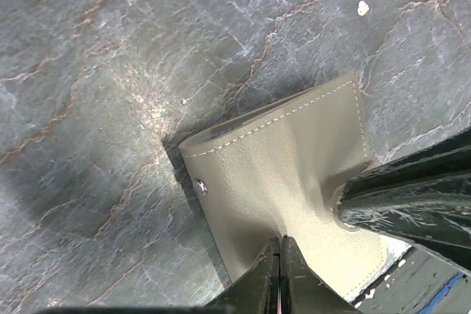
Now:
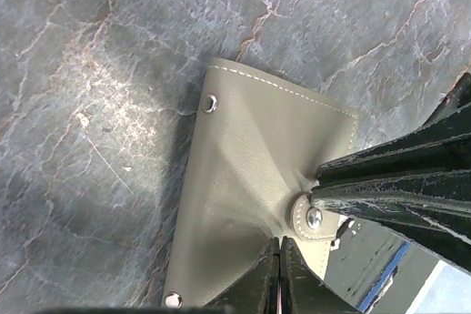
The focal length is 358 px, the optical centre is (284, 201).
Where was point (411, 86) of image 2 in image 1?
hidden
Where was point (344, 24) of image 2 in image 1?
[413, 106]
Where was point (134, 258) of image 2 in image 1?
[216, 273]
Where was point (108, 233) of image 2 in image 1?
[203, 249]
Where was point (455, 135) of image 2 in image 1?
moved
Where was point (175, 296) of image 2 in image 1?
hidden
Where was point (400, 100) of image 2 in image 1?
hidden
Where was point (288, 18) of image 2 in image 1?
[373, 97]
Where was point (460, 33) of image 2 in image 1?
out of view
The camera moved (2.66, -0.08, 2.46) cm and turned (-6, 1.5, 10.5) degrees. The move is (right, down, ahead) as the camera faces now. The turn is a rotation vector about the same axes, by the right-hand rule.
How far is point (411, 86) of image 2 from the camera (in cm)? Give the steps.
Match in image 1: hidden, so can't triangulate
Depth by eye: about 22.1 cm
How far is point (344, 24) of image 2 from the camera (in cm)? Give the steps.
Match in image 1: (413, 106)
Lens distortion: small
Without the rotation = (413, 106) rotated by (6, -1.5, -10.5) degrees = (384, 44)
Parallax in x = 384 - 344 = 40 px
Pixels from centre = 384 - 284 = 100 px
Depth = (focal length * move right - pixels from centre * move ahead) / parallax = (358 * 2.66 - 100 * 2.46) / 40 = (952.28 - 246) / 40 = 706.28 / 40 = 17.7 cm
